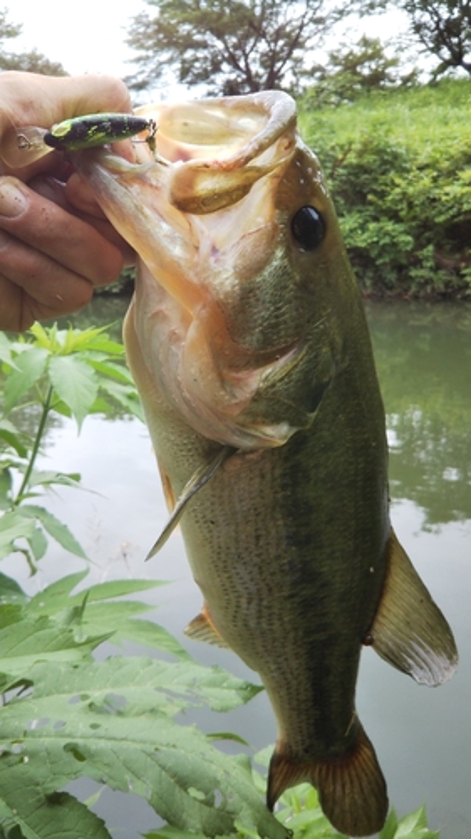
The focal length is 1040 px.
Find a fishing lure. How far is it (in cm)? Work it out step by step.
Pixel: (99, 131)
Edges: (44, 136), (156, 126)
Span in pixels = √((156 - 44)² + (136 - 126)²) = 112 px
True span ≈ 5.0 cm
Distance from the camera = focal length · true span / span in pixels = 1040 · 5.0 / 112 = 46.4 cm
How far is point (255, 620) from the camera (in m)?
0.58
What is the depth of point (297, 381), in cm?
50.5
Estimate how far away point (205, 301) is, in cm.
49.3
